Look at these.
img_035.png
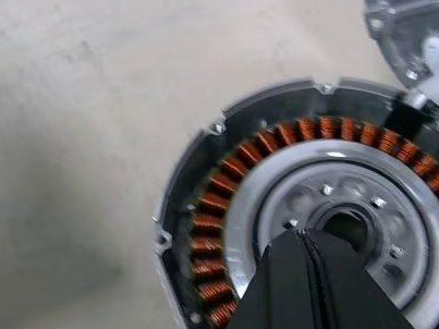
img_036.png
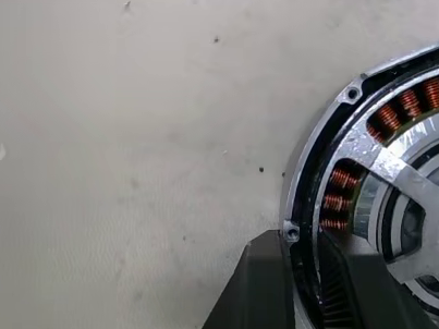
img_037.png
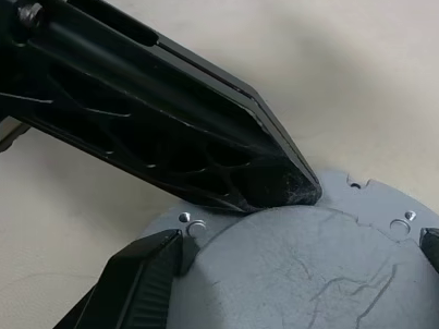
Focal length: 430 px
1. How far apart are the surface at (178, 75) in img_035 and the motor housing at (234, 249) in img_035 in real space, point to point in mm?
76
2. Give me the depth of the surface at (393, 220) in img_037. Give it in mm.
101
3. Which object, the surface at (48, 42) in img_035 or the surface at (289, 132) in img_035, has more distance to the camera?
surface at (48, 42) in img_035
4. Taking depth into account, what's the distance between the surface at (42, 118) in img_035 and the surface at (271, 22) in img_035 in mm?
90
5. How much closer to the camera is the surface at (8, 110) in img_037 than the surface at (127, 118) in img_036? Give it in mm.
20
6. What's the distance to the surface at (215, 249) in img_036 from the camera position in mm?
112
